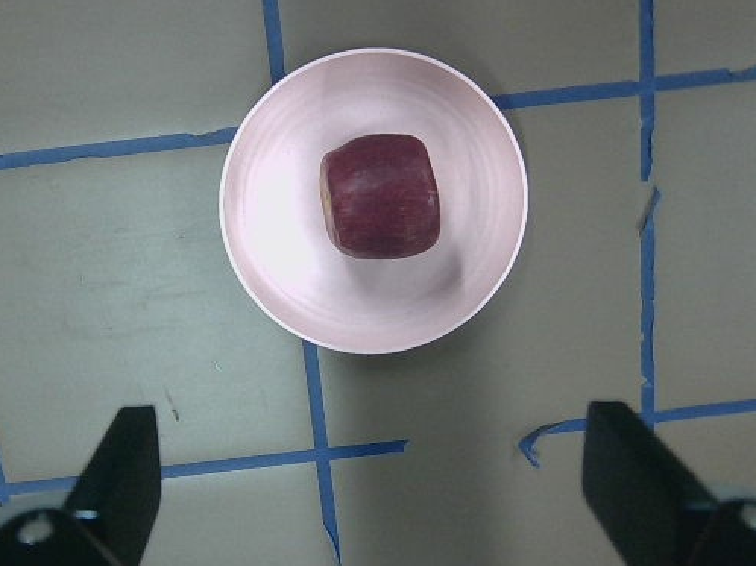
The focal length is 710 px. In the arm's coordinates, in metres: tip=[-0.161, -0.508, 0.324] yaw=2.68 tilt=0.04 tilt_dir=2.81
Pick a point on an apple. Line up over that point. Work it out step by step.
Apple: at (378, 191)
Going straight down, the gripper lands at: (333, 231)
Error right in the image ≈ 0.025 m
Error up in the image ≈ 0.022 m
Image right, in the arm's axes = (cos(yaw), sin(yaw)) = (cos(2.68), sin(2.68)) = (-0.895, 0.445)
Image up, in the arm's axes = (-sin(yaw), cos(yaw)) = (-0.445, -0.895)
Move = error right * image right + error up * image up = 0.025 * (-0.895, 0.445) + 0.022 * (-0.445, -0.895) = (-0.032, -0.009) m
Goal = tip + move = (-0.161, -0.508) + (-0.032, -0.009) = (-0.193, -0.517) m
Distance to move = sqrt((-0.032)^2 + (-0.009)^2) = 0.033 m
Lined up before moving (within 0.02 m)? 0.033 >= 0.02, so no
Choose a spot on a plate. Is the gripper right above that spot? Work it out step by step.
Plate: at (345, 304)
Going straight down, the gripper lands at: (333, 231)
Error right in the image ≈ 0.010 m
Error up in the image ≈ -0.062 m
Image right, in the arm's axes = (cos(yaw), sin(yaw)) = (cos(2.68), sin(2.68)) = (-0.895, 0.445)
Image up, in the arm's axes = (-sin(yaw), cos(yaw)) = (-0.445, -0.895)
Move = error right * image right + error up * image up = 0.010 * (-0.895, 0.445) + (-0.062) * (-0.445, -0.895) = (0.019, 0.060) m
Goal = tip + move = (-0.161, -0.508) + (0.019, 0.060) = (-0.142, -0.448) m
Distance to move = sqrt(0.019^2 + 0.060^2) = 0.063 m
Lined up (within 0.02 m)? 0.063 >= 0.02, so no
